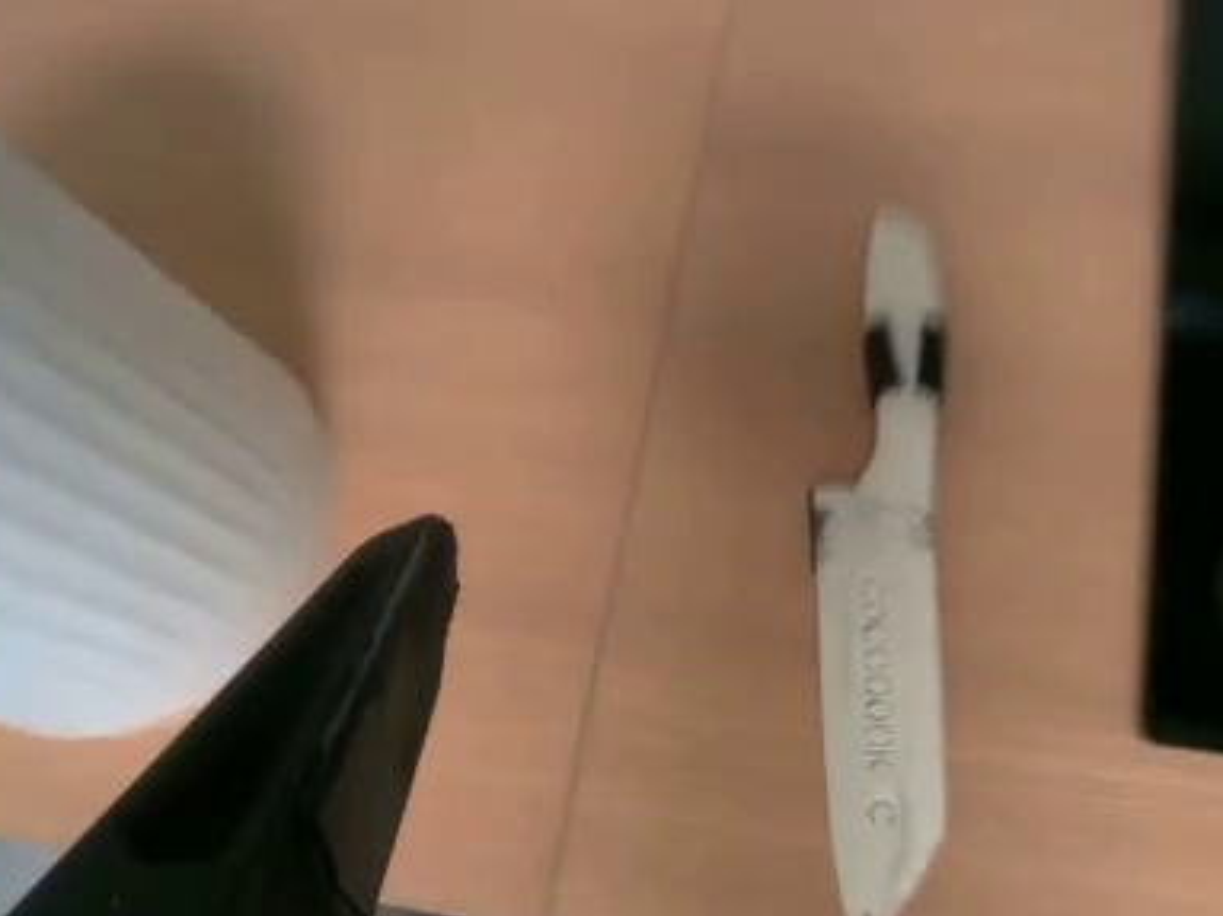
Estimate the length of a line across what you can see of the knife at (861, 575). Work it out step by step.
True size ≈ 4.4 cm
Edges: (816, 576), (937, 575)
Apparent size = sqrt((937 - 816)^2 + (576 - 575)^2) = 121 px
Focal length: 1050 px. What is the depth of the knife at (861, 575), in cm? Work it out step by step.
Distance = focal length * true size / apparent size = 1050 * 4.4 / 121 = 38.2 cm
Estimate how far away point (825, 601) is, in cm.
38.6
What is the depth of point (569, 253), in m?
0.454
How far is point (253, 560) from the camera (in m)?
0.368
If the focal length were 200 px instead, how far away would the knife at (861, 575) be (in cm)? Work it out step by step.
Distance = focal length * true size / apparent size = 200 * 4.4 / 121 = 7.3 cm
